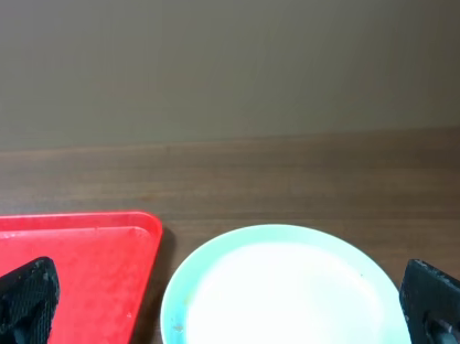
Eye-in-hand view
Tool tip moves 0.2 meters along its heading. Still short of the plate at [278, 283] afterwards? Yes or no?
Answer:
No
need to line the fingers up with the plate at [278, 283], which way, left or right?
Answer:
Right
